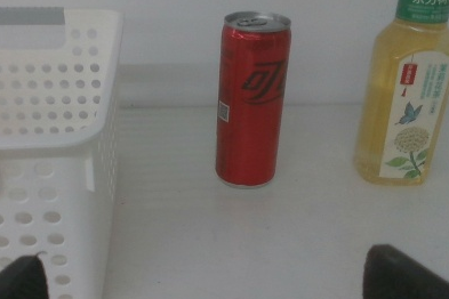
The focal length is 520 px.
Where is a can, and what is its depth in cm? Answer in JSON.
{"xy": [253, 98], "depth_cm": 41.4}
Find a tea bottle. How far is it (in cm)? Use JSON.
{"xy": [407, 86], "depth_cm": 42.0}
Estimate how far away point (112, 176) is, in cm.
41.5
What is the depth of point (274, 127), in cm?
43.7
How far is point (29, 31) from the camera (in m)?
0.469
